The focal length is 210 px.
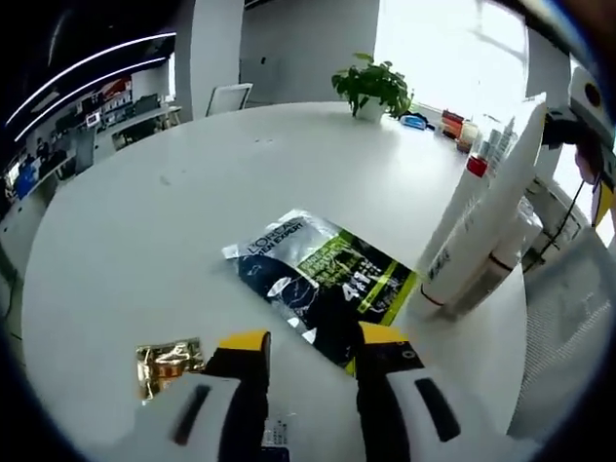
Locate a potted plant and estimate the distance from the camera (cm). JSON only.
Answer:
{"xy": [371, 86], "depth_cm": 68.1}

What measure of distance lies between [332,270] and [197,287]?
12.5 centimetres

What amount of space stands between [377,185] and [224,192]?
0.790 ft

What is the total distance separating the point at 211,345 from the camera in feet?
0.41

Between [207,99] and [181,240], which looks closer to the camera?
[181,240]

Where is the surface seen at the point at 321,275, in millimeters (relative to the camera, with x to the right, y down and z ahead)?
(12, 39, 180)

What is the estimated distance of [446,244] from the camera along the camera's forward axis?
11.7cm

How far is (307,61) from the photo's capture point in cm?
202.2

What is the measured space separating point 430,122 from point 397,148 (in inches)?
36.78

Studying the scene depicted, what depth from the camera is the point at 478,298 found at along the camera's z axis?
0.385 feet

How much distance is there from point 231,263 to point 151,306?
0.09m

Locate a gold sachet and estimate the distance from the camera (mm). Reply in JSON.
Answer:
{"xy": [165, 361], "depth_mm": 105}

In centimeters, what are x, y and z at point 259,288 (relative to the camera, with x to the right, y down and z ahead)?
(-4.1, 4.8, 16.7)

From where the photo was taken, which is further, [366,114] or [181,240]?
[366,114]

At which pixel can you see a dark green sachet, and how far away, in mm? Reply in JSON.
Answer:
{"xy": [327, 282], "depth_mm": 174}

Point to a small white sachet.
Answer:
[279, 451]

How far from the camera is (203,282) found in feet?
0.55

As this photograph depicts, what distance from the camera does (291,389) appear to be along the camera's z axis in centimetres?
10.8

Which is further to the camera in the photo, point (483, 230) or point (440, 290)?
point (440, 290)

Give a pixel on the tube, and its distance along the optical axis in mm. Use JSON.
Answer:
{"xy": [487, 222], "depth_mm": 78}

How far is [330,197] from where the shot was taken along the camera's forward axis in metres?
0.28

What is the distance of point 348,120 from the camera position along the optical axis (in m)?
0.76
